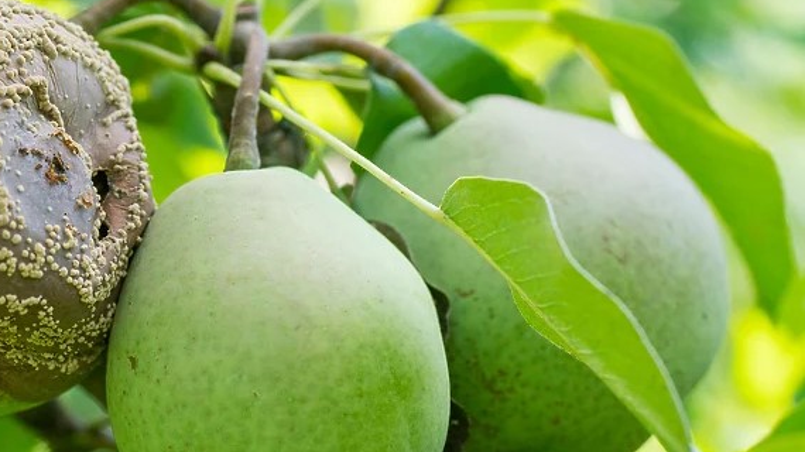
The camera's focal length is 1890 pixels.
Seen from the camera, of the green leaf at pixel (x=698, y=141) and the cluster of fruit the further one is the green leaf.
